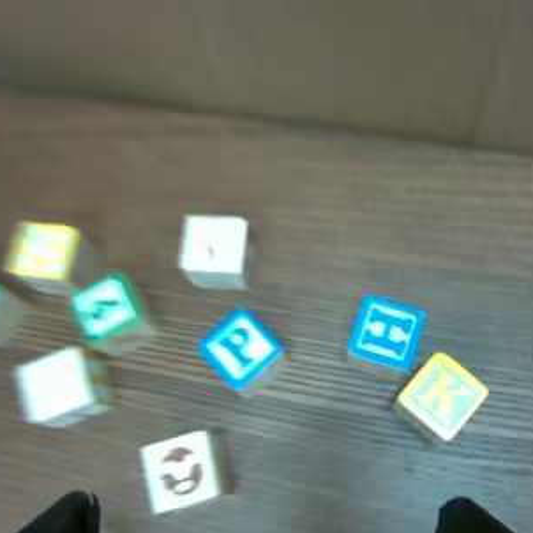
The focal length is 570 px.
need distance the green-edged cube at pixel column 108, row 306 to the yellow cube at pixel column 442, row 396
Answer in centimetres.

The distance is about 16.6 centimetres.

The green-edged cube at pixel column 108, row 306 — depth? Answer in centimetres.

It's roughly 28.5 centimetres from the lens.

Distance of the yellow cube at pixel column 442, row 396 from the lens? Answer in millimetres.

That's 255 millimetres.

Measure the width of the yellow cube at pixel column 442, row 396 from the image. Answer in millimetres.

Around 29 millimetres, I'd say.

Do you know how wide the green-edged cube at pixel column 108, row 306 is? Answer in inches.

Approximately 1.3 inches.

